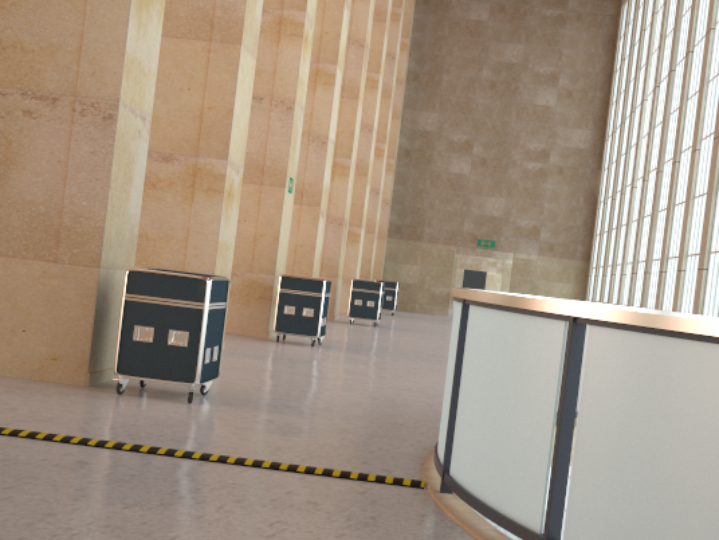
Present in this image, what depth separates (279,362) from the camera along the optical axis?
21.7 meters

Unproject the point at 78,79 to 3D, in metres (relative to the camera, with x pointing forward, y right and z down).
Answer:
(14.89, -3.46, -2.34)

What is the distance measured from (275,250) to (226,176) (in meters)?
6.70

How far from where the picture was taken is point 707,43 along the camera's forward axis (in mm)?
34153

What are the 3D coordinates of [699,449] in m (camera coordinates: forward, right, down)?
(6.61, 1.92, 1.01)

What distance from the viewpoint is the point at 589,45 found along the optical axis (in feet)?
201

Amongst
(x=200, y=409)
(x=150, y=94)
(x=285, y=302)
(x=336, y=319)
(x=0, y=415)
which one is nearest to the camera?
(x=0, y=415)

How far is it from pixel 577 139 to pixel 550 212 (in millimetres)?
4059

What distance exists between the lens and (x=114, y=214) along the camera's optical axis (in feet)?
49.7

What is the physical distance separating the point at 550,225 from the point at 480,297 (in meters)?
52.7

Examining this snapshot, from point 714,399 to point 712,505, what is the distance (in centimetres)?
59

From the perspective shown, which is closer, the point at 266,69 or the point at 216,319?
the point at 216,319

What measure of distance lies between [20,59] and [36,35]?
36 cm

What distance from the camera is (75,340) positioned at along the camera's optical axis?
14849 mm

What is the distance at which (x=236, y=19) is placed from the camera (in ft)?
70.3

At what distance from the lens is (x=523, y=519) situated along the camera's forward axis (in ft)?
26.6

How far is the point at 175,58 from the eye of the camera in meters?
21.5

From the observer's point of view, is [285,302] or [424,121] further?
[424,121]

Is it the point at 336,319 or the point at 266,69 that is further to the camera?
the point at 336,319

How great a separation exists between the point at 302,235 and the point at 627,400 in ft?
90.8

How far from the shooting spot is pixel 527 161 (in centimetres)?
6135

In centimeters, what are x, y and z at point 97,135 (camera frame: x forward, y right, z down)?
(1486, -323, -166)

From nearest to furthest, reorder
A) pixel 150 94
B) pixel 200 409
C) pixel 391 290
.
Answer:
pixel 200 409
pixel 150 94
pixel 391 290
